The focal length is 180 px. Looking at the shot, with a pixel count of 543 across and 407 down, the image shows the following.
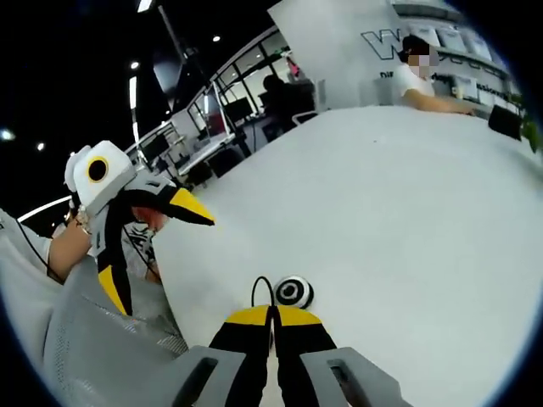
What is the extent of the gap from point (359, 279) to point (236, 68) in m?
4.290

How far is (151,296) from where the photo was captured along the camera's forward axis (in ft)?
0.859

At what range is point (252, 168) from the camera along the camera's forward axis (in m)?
0.576

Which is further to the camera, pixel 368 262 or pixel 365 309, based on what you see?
pixel 368 262

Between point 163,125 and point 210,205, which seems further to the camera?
point 163,125

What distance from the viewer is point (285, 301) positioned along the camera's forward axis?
167mm

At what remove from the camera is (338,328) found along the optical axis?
0.140 m

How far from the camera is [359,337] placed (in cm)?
12.4

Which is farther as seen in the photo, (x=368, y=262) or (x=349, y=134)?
(x=349, y=134)

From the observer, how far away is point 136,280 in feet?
0.876

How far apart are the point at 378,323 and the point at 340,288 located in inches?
2.32

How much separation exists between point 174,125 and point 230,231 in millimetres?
5557

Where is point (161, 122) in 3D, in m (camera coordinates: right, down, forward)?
(-3.331, -2.818, 4.028)

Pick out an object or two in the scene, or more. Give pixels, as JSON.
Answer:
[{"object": "ring", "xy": [254, 287]}]

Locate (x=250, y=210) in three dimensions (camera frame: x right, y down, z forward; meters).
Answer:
(-0.047, -0.013, 0.371)

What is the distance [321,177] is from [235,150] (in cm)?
208.7

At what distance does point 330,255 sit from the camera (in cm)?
21.1

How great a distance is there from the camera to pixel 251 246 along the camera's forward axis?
285 millimetres
